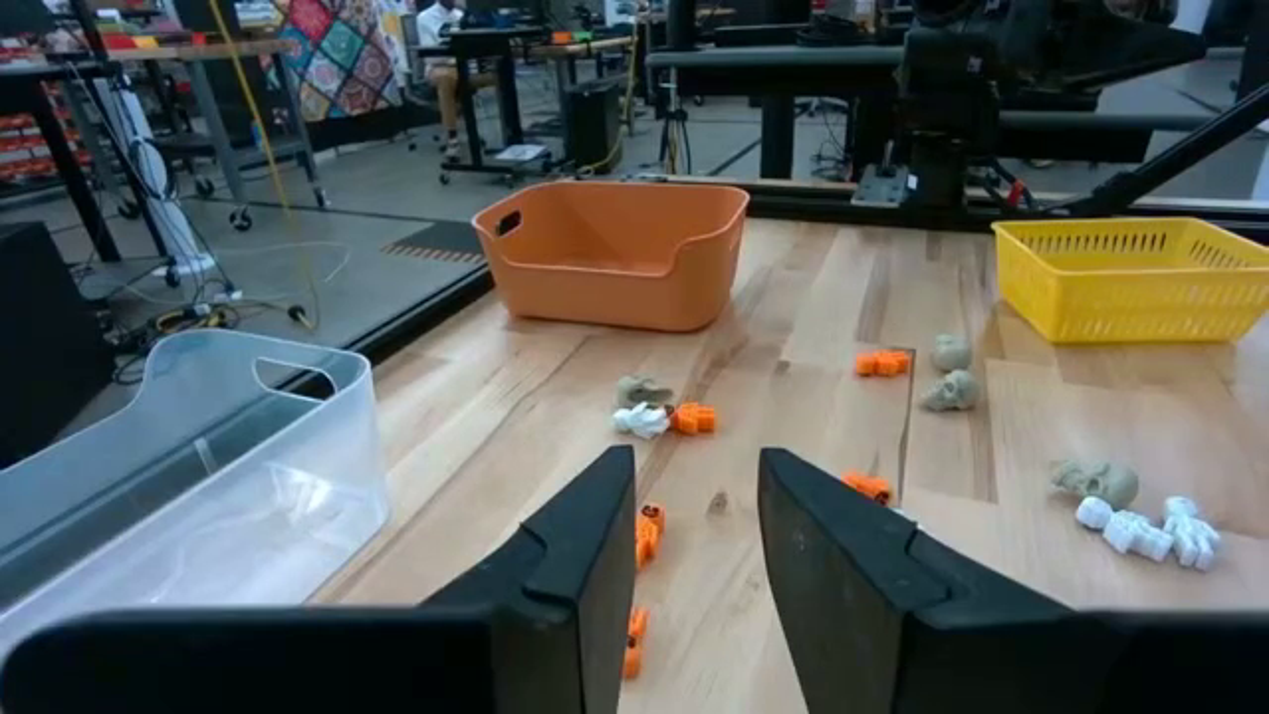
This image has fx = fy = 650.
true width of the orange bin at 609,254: 19.1 cm
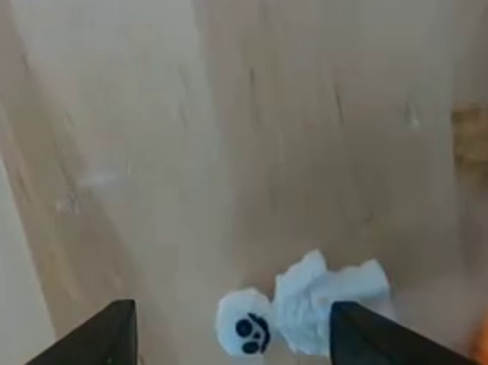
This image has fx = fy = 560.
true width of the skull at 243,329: 1.1 cm
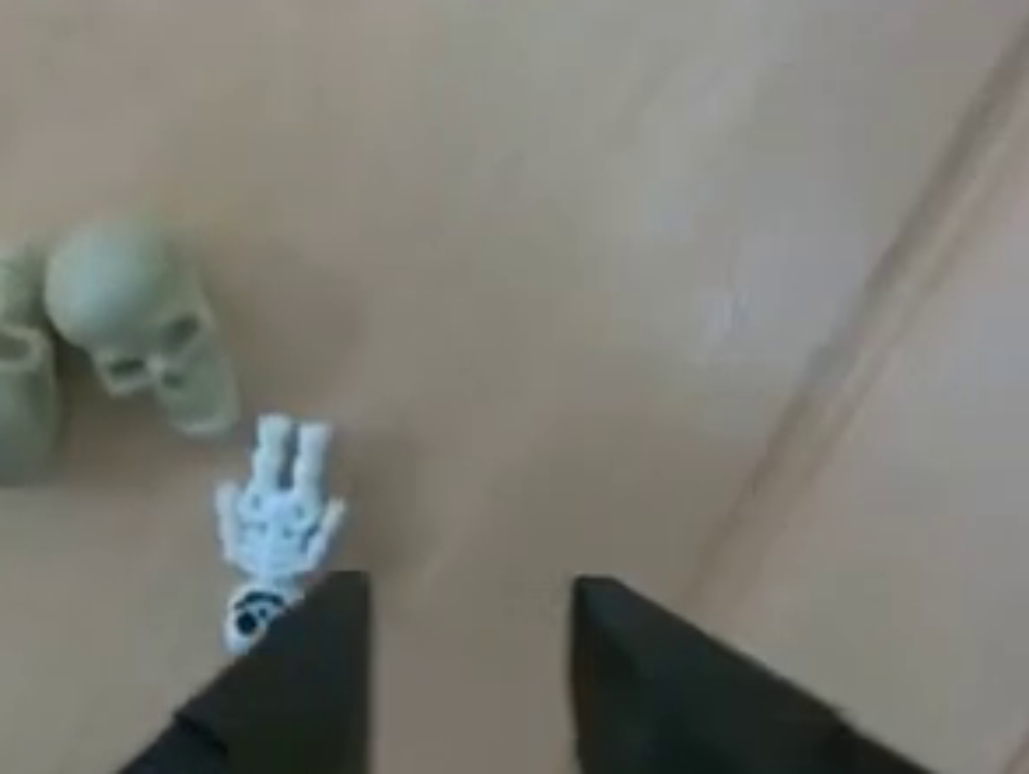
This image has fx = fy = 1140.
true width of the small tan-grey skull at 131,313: 1.8 cm
